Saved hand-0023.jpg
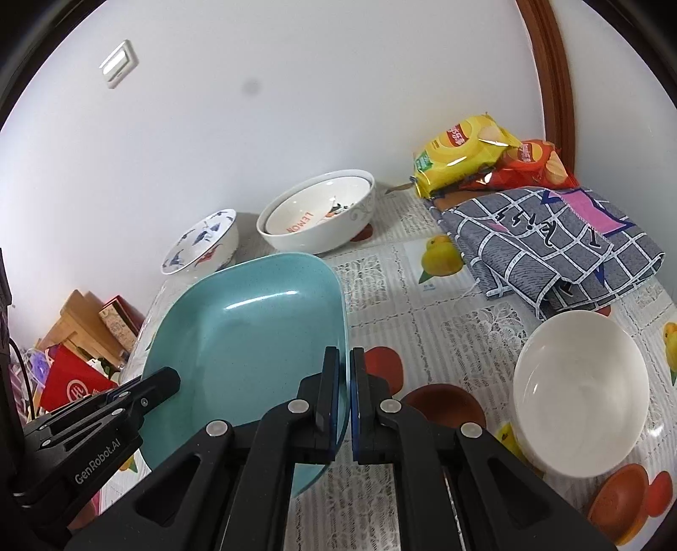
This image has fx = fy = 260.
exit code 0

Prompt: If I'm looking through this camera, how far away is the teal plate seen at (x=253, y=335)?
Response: Roughly 15.9 centimeters.

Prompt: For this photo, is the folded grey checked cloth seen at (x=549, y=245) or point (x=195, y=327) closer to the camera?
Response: That's point (x=195, y=327).

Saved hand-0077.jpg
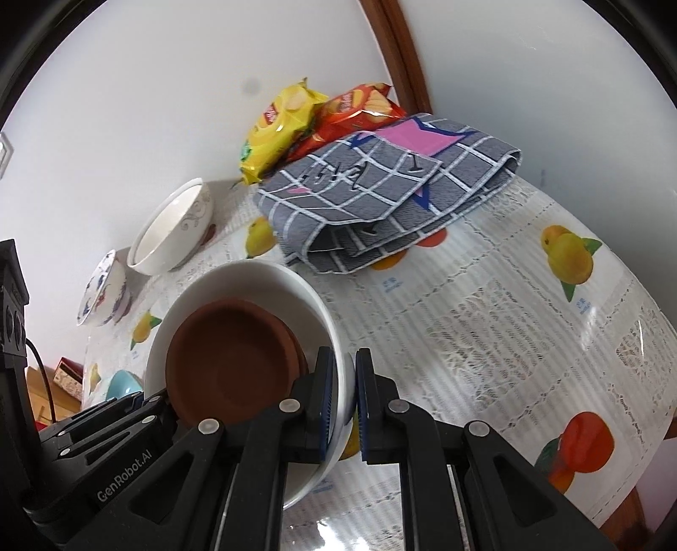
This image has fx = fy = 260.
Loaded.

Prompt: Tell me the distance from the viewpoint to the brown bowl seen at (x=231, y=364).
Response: Maybe 12.1 centimeters.

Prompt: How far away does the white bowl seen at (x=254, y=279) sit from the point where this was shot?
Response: Maybe 12.8 centimeters.

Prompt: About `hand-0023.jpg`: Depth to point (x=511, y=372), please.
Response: Roughly 18.3 centimeters from the viewpoint.

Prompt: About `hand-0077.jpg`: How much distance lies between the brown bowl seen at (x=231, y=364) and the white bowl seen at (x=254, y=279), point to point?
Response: 4.5 centimeters

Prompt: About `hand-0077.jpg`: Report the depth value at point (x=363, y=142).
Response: Somewhere near 27.5 centimeters.

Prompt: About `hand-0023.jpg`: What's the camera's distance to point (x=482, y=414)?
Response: 14.6 centimeters or so.

